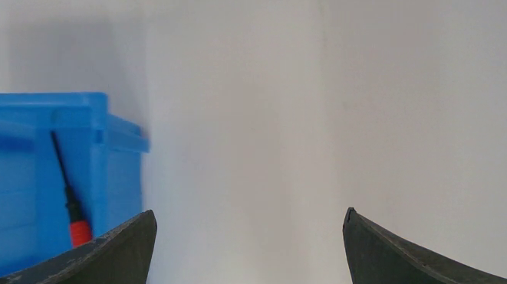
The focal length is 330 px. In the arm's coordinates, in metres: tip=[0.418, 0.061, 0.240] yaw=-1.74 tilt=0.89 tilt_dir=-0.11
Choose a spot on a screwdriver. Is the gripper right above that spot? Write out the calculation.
Screwdriver: pixel (78, 227)
Where the gripper would land: (263, 197)
Offset right in the picture ≈ -0.207 m
Offset up in the picture ≈ -0.034 m
Picture right, in the arm's axes = (cos(yaw), sin(yaw)) = (cos(-1.74), sin(-1.74)) = (-0.168, -0.986)
Picture up, in the arm's axes = (-sin(yaw), cos(yaw)) = (0.986, -0.168)
Move = offset right × picture right + offset up × picture up = -0.207 × (-0.168, -0.986) + (-0.034) × (0.986, -0.168) = (0.001, 0.210) m
New position = tip + move = (0.418, 0.061) + (0.001, 0.210) = (0.419, 0.271) m
Distance to move = √(0.001² + 0.210²) = 0.210 m
Lined up (within 0.02 m)? 0.210 ≥ 0.02, so no
